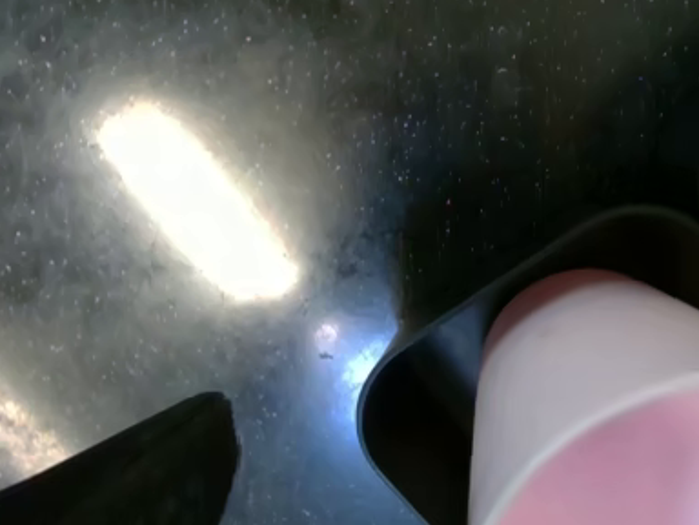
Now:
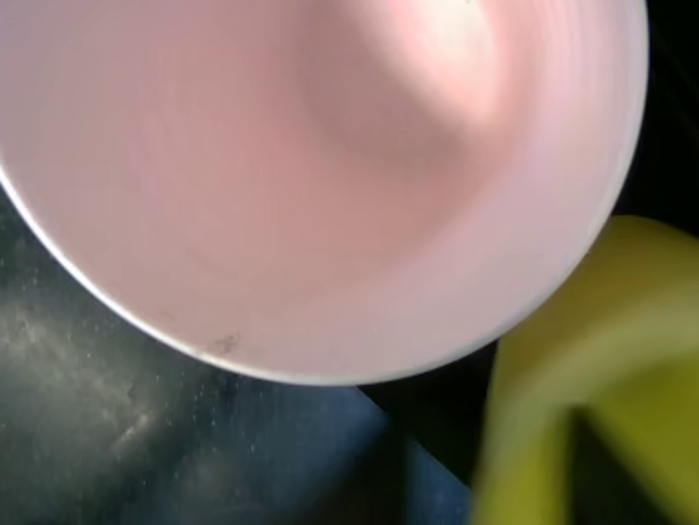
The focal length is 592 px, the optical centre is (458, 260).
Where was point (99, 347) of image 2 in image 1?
out of view
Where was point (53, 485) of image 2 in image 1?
out of view
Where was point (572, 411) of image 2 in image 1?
moved
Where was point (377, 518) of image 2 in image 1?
on the gripper
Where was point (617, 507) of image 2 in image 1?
on the gripper
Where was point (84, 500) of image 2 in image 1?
out of view
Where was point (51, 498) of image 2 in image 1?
out of view
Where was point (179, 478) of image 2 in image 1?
out of view
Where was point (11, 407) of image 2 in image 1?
out of view
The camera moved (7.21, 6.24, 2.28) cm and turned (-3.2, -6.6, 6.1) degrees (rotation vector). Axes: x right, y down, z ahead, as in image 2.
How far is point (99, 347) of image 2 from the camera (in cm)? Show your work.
Same point in image 1: out of view, so can't triangulate
Estimated depth ≈ 17.1 cm
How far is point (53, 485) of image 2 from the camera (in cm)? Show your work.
Same point in image 1: out of view, so can't triangulate
Estimated depth ≈ 18.3 cm
